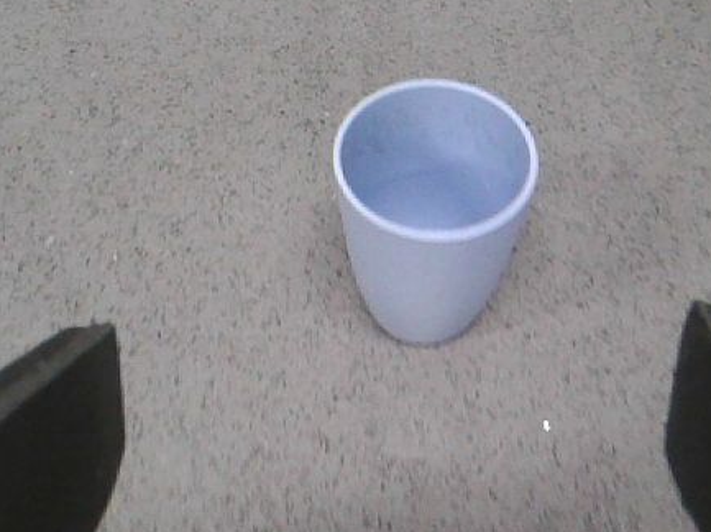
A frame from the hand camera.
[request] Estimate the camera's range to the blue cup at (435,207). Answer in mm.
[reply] Estimated at 375 mm.
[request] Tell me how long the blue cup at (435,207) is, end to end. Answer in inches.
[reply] 4.5 in.
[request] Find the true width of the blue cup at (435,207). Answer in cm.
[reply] 7.2 cm wide.
